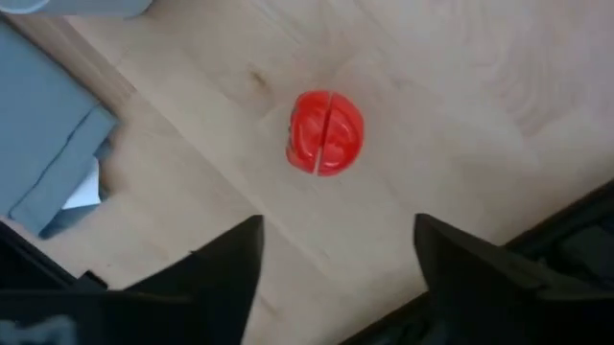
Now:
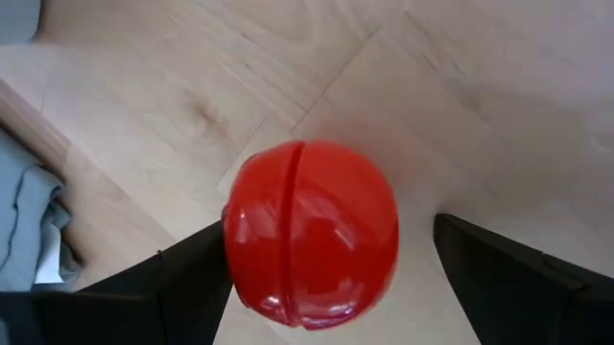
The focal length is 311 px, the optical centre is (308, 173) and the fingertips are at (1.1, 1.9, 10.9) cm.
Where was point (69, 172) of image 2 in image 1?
[125, 113]
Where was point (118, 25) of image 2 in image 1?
[210, 17]
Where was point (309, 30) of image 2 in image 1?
[329, 41]
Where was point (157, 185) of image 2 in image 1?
[207, 124]
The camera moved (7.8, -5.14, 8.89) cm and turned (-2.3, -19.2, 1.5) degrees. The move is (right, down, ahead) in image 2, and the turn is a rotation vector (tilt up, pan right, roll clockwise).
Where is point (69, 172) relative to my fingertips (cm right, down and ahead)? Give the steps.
In image 1: (125, 113)
Lens distortion: small
Corrected for the turn = (125, 113) rotated by (2.3, 19.2, -1.5) degrees = (244, 111)
Shift in x = 244 - 69 = 175 px
Pixels from centre = 244 - 308 = -64 px
Depth = (focal length · move right - pixels from centre · move ahead) / shift = (311 · 7.8 - (-64) · 8.89) / 175 = (2425.8 - (-568.96)) / 175 = 2994.76 / 175 = 17.1 cm
Right of the camera ≈ -13.3 cm
Down from the camera ≈ 0.0 cm
Offset = (right, down, depth) - fingertips = (-13.3, 0.0, 17.1) - (1.1, 1.9, 10.9) = (-14.4, -1.9, 6.2) cm
Would the fingertips close on that exact spot? no
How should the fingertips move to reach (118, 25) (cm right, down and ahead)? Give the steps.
In image 1: (210, 17)
Lens distortion: small
Corrected for the turn = (210, 17) rotated by (2.3, 19.2, -1.5) degrees = (312, 10)
Shift in x = 312 - 118 = 194 px
Pixels from centre = 312 - 308 = 4 px
Depth = (focal length · move right - pixels from centre · move ahead) / shift = (311 · 7.8 - 4 · 8.89) / 194 = (2425.8 - 35.56) / 194 = 2390.24 / 194 = 12.3 cm
Right of the camera ≈ -7.6 cm
Down from the camera ≈ -6.0 cm
Offset = (right, down, depth) - fingertips = (-7.6, -6.0, 12.3) - (1.1, 1.9, 10.9) = (-8.7, -7.9, 1.4) cm
Would the fingertips close on that exact spot? no
